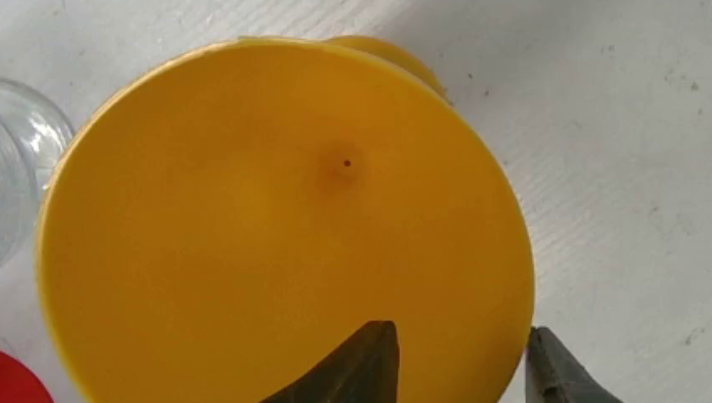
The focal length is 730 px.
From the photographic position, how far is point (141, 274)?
5.70 inches

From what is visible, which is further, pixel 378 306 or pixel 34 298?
pixel 34 298

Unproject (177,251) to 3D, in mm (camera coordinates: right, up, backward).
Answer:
(-35, -10, -154)

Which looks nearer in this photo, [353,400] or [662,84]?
[353,400]

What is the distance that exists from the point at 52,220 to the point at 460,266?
0.074 meters

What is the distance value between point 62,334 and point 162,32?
0.576 ft

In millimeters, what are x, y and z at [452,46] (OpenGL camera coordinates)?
(37, 58, -274)

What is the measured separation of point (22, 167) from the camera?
0.247 m

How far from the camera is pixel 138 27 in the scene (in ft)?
0.930

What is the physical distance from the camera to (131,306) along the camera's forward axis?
0.142 m

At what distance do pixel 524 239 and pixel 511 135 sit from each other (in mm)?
165

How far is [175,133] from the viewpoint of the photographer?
140mm

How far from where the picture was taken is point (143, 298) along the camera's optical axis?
0.145m

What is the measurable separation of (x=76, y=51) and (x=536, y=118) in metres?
0.170

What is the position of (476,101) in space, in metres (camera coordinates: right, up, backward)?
(0.047, 0.038, -0.278)

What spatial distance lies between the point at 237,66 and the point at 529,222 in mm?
186

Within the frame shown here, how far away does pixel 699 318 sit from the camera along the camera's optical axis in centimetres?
29.1

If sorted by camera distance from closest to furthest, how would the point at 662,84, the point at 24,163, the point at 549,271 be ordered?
the point at 24,163 → the point at 662,84 → the point at 549,271

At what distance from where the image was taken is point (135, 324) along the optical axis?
0.466 feet

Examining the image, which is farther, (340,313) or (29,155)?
(29,155)

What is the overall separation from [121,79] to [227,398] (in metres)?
0.174

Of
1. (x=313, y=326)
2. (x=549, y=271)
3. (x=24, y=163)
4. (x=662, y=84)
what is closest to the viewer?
(x=313, y=326)

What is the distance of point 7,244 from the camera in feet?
0.801
